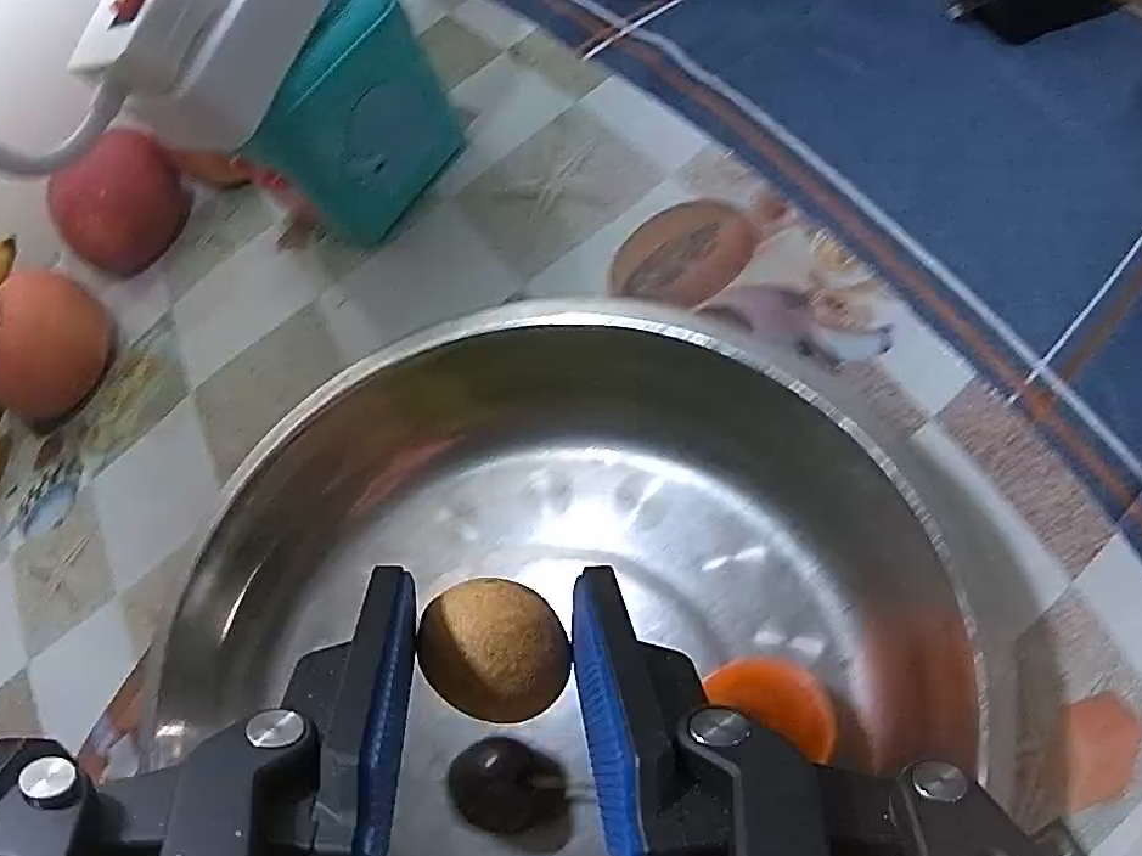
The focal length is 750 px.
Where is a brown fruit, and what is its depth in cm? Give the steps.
Location: (490, 638)
Opposite edges: (433, 687), (554, 615)
Apparent size = √((554 - 433)² + (687 - 615)²) = 141 px
True size ≈ 2.3 cm
Depth = focal length · true size / apparent size = 750 · 2.3 / 141 = 12.2 cm
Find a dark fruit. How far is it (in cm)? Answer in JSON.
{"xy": [504, 787], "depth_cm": 16.4}
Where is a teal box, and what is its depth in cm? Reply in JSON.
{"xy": [363, 123], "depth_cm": 25.4}
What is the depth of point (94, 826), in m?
0.062
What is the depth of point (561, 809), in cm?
17.6
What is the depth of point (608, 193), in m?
0.257
